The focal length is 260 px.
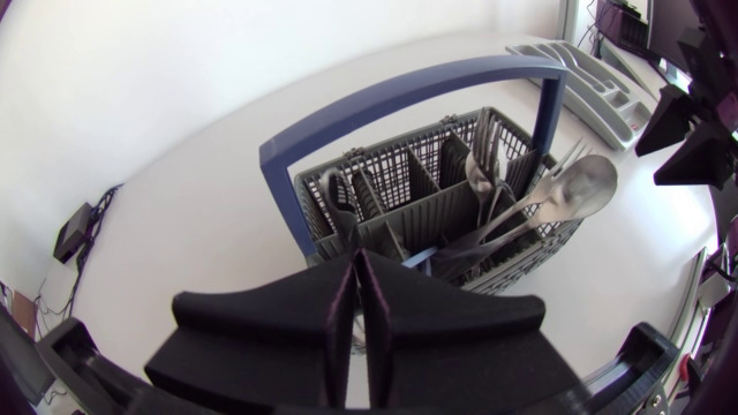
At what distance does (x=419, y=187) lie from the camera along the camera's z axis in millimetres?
229

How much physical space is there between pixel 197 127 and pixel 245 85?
0.556ft

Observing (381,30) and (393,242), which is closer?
(393,242)

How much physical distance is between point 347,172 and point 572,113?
1.590 ft

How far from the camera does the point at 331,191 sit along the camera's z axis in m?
0.20

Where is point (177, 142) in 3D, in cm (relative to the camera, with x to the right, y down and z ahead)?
(-49.1, -12.4, 57.9)

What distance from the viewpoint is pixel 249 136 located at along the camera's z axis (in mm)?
506

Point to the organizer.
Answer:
(582,81)

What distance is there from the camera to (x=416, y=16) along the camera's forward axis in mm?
634

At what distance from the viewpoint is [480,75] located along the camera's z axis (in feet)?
0.37

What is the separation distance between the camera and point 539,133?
18.3cm

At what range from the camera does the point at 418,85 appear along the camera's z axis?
0.11 m

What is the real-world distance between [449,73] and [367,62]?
0.58 meters

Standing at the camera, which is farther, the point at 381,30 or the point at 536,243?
the point at 381,30

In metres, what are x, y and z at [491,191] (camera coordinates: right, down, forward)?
(0.097, 0.003, 0.173)

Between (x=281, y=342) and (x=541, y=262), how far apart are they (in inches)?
11.14

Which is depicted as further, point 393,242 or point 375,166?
point 375,166

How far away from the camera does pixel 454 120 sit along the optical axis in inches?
8.91
